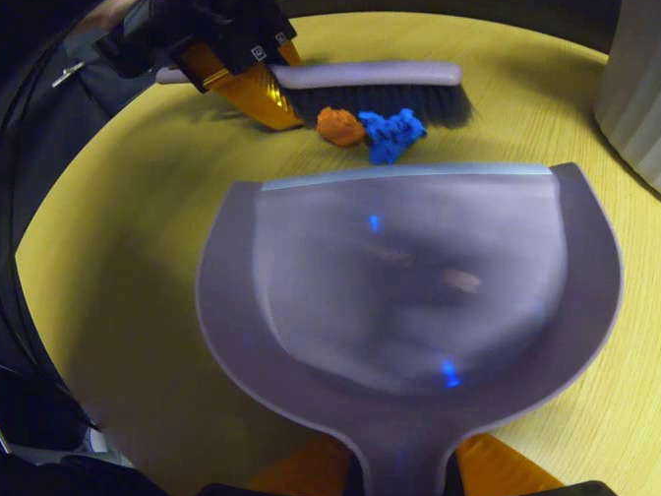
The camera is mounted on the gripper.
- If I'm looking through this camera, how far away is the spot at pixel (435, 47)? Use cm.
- 27.1 cm
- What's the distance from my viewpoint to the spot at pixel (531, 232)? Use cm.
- 13.5 cm
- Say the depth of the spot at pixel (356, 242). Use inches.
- 6.4 in
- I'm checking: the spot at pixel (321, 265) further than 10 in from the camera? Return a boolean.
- false
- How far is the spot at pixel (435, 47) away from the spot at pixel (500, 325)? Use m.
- 0.333 m
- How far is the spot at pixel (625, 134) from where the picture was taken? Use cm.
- 12.8 cm
